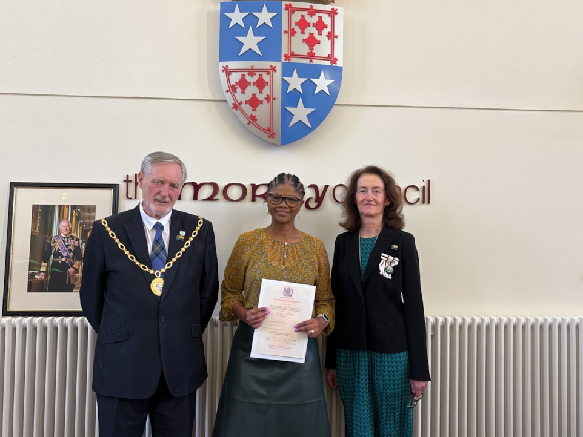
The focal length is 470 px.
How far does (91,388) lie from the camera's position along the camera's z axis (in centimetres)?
238

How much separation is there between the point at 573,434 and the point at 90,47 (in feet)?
11.9

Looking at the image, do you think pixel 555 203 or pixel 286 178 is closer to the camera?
pixel 286 178

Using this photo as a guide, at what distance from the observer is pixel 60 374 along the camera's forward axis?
2.55m

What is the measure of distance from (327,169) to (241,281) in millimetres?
877

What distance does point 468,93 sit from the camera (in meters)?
2.84

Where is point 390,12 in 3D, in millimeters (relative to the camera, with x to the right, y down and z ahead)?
(602, -1248, 2829)

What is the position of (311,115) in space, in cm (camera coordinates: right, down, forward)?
(12, -60, 270)

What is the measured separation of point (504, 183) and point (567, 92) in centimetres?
70

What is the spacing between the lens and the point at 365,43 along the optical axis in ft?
9.25

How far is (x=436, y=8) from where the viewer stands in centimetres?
284

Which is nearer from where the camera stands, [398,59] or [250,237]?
[250,237]

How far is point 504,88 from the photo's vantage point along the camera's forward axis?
2.85 meters

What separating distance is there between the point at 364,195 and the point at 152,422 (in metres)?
1.49

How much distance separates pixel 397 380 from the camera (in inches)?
89.1

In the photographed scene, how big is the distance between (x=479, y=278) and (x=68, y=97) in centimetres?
265

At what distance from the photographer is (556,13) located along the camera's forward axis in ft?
9.48

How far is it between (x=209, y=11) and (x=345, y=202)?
139 centimetres

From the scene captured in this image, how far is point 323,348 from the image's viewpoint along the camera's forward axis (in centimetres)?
263

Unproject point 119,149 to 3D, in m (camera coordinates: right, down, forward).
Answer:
(-0.99, -0.39, 2.73)

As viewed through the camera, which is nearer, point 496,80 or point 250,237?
point 250,237
